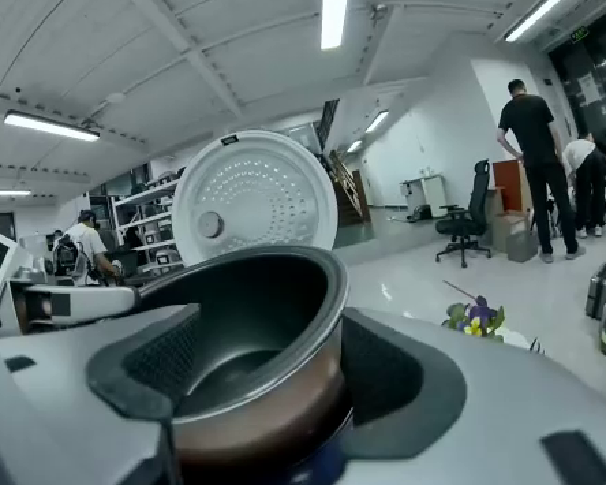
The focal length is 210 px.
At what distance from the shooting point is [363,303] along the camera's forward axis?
216.7 cm

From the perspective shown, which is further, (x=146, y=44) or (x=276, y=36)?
(x=276, y=36)

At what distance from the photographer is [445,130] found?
2.79 m

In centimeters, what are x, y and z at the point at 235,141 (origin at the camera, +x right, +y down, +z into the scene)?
(-10.3, -15.7, 28.3)

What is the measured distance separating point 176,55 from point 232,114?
4.788 ft

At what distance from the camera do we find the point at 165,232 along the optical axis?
9.277ft

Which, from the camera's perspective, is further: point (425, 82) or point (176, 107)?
point (425, 82)

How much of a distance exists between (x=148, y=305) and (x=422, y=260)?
2.98 metres

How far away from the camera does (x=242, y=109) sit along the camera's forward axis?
8.994 ft

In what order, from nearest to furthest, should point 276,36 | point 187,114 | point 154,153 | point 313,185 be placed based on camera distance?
point 313,185, point 276,36, point 187,114, point 154,153

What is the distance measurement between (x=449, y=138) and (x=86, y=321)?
4047 mm

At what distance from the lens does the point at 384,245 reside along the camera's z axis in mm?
3206

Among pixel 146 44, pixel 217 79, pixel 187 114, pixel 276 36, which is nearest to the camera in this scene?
pixel 146 44

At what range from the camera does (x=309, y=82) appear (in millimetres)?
2581

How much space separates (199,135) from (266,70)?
159.7 cm

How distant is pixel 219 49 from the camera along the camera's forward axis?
4.743 feet

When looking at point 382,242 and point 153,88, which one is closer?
point 153,88

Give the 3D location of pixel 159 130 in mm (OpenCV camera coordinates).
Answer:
(-2334, -1805, 2548)

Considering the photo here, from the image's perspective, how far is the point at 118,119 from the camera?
5.967ft

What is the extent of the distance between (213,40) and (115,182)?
22.453ft

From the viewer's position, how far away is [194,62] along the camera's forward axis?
1.33m

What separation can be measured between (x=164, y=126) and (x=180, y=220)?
3463 millimetres

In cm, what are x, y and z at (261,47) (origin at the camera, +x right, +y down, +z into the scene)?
(-37.0, -208.8, 160.2)
